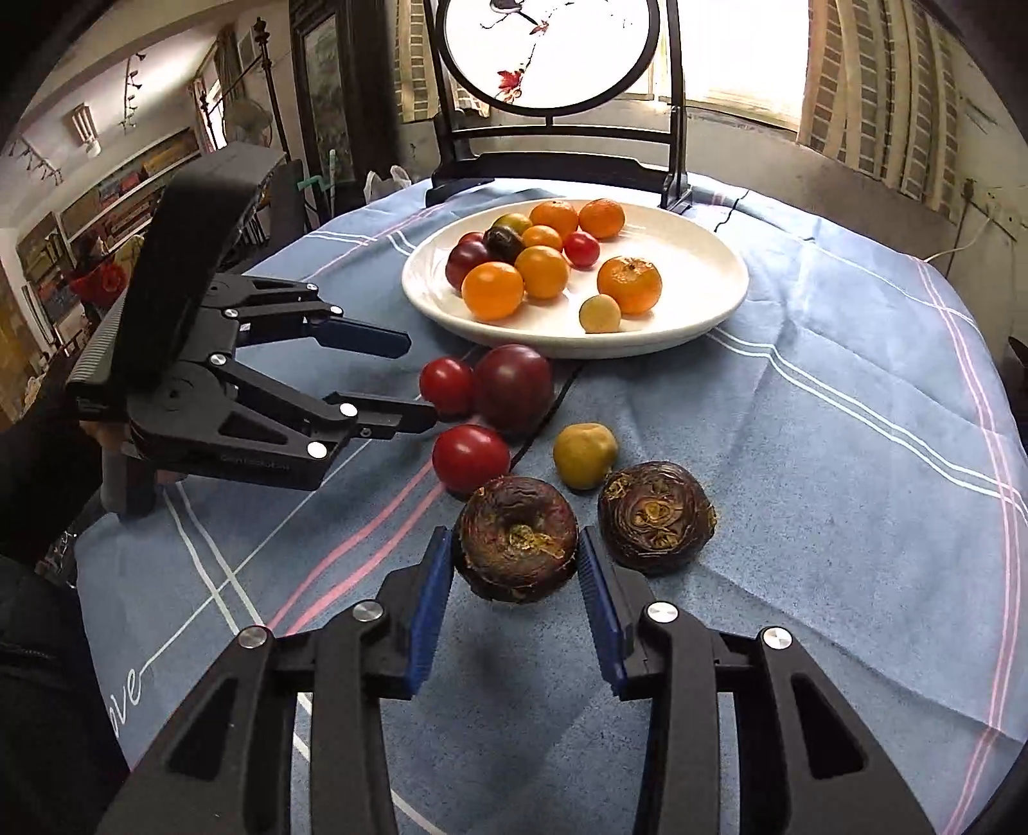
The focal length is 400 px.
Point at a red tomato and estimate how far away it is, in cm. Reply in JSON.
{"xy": [469, 456], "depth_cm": 15.9}
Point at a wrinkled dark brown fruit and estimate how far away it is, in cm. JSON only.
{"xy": [515, 526], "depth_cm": 11.8}
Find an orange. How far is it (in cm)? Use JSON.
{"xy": [633, 282], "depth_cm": 22.5}
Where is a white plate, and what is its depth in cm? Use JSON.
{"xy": [705, 277], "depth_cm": 26.1}
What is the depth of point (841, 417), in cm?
17.8
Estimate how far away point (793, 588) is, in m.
0.124
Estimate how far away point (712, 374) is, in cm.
20.9
